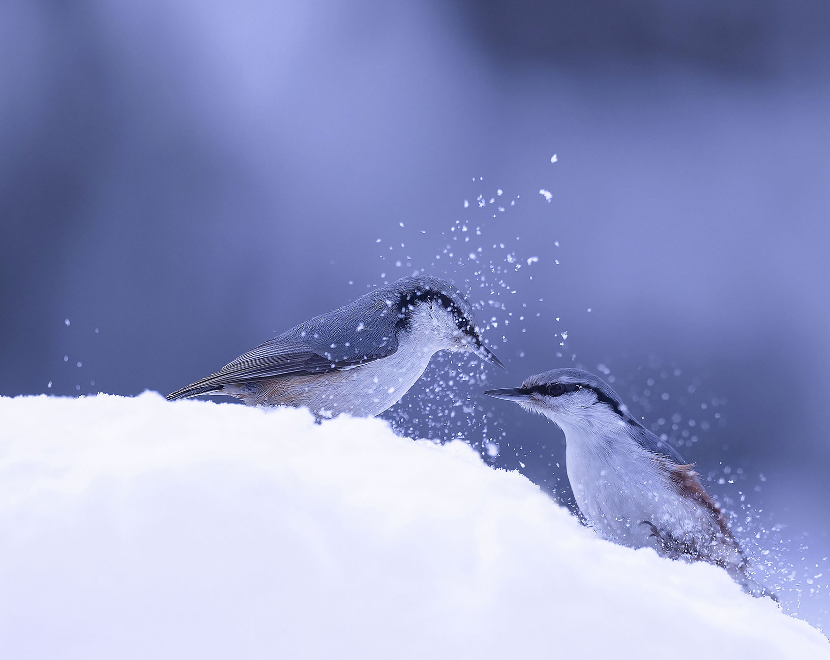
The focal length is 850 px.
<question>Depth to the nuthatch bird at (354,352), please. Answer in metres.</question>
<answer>0.318m</answer>
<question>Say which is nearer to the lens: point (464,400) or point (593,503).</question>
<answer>point (593,503)</answer>
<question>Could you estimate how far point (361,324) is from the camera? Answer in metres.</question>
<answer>0.328m</answer>
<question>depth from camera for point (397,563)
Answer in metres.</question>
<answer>0.192m</answer>
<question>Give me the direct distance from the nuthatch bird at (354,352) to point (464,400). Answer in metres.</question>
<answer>0.046m</answer>
